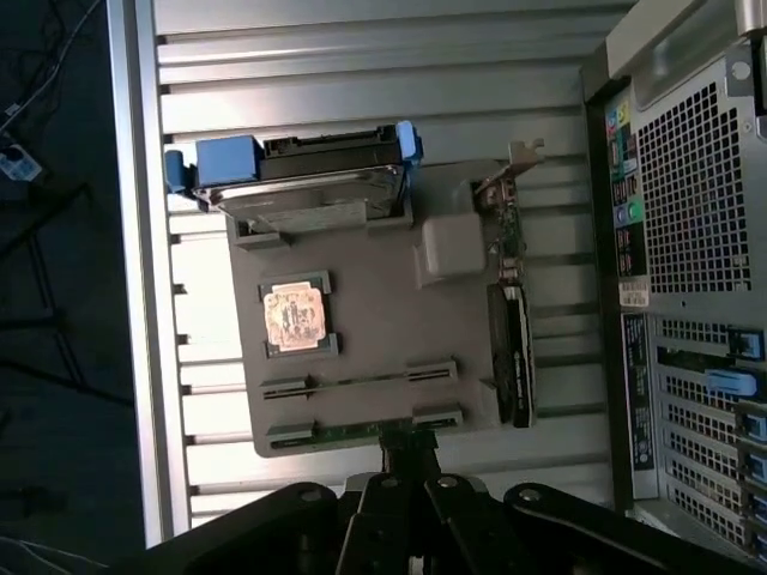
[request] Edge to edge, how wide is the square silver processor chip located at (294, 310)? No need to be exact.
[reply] 4 centimetres
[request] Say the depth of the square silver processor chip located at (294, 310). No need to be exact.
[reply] 35 centimetres
